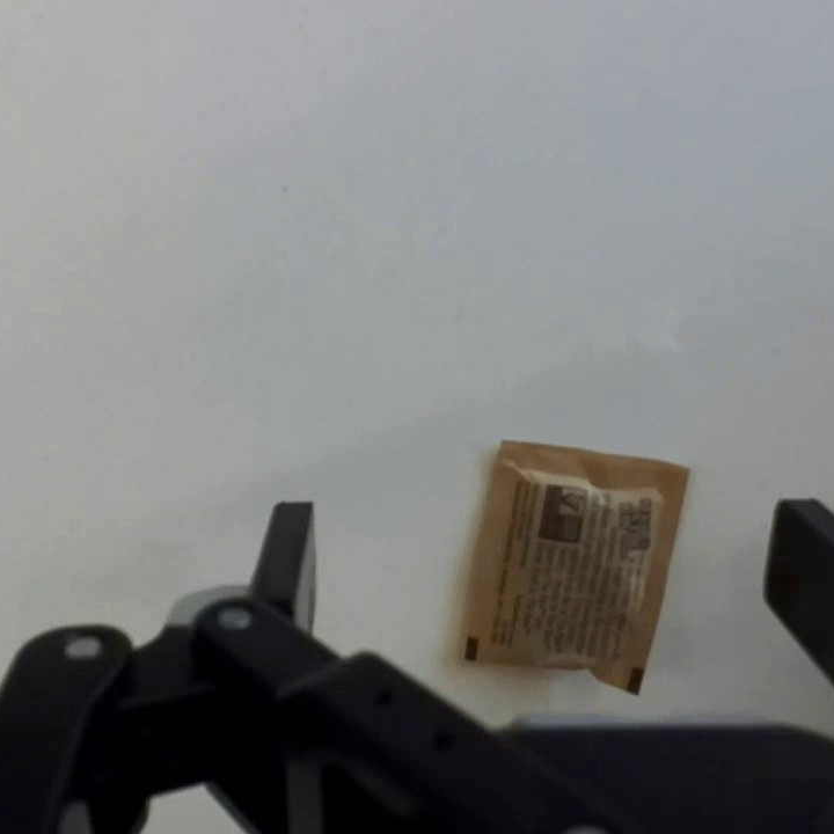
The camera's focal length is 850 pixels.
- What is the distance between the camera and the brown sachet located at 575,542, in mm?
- 226 mm.
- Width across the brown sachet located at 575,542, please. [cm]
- 5.2 cm.
